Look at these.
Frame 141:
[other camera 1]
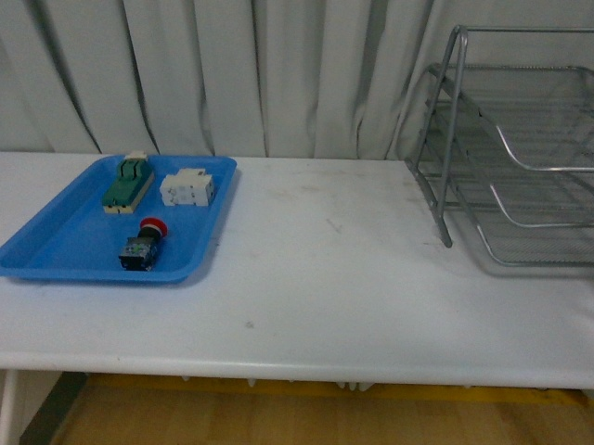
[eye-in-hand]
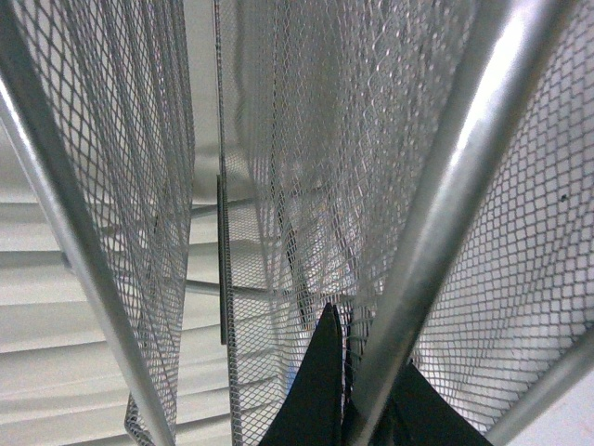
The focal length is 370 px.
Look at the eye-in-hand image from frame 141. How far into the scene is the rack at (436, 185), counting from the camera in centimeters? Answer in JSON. {"result_cm": 5.8}
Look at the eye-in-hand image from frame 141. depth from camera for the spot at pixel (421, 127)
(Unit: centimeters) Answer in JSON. {"result_cm": 8.5}
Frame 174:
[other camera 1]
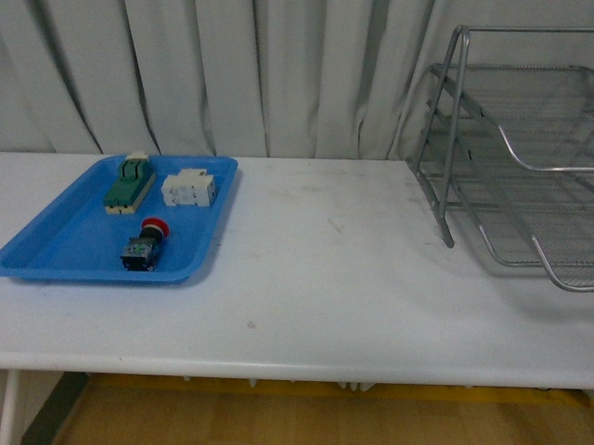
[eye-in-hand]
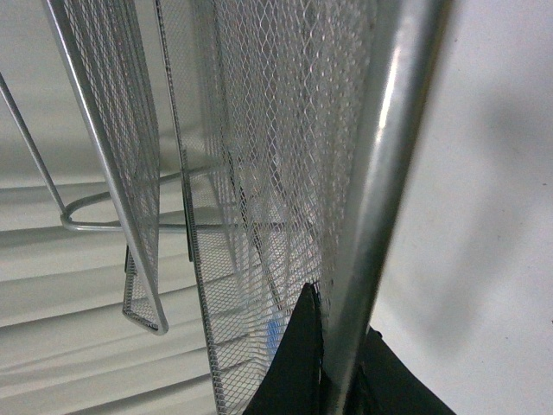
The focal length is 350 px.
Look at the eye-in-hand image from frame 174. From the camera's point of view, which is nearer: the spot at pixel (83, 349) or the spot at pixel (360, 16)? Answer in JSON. {"result": "spot at pixel (360, 16)"}
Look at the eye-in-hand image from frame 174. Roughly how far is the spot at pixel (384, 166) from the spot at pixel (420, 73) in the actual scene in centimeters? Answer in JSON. {"result_cm": 1.5}
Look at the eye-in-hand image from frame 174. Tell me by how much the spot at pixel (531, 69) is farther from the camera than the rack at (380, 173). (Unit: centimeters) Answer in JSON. {"result_cm": 7.2}
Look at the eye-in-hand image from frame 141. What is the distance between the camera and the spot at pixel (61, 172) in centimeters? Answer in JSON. {"result_cm": 7.0}
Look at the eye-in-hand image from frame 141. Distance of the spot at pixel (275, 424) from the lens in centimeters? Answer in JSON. {"result_cm": 6.1}
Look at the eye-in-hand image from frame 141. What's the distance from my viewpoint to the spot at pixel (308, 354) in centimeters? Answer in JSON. {"result_cm": 7.5}
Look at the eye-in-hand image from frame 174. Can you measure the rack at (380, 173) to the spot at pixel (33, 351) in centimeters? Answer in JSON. {"result_cm": 72.0}
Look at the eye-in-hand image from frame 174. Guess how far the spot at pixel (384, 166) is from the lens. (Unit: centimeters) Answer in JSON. {"result_cm": 5.6}
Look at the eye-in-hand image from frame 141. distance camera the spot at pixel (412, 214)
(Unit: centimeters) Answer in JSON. {"result_cm": 6.1}
